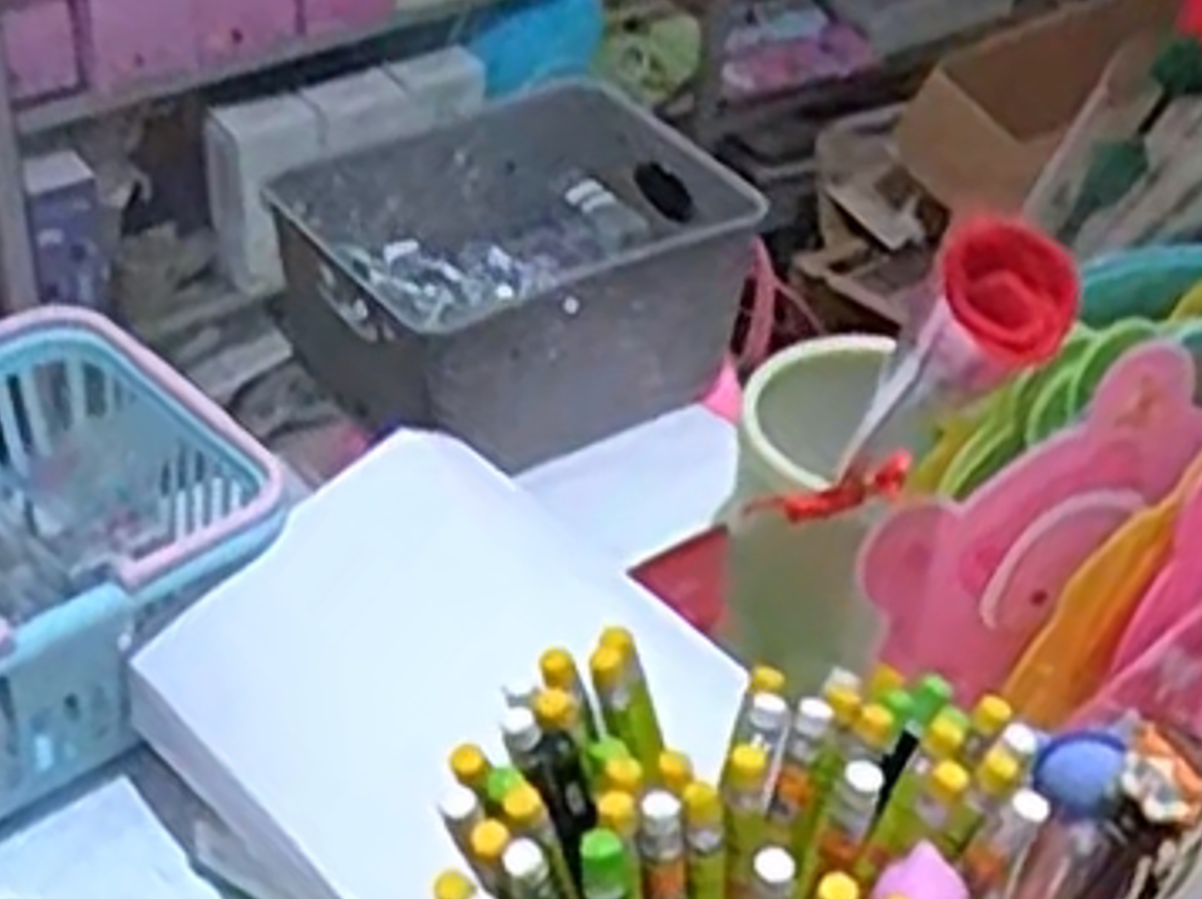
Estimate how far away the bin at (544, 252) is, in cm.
65.9
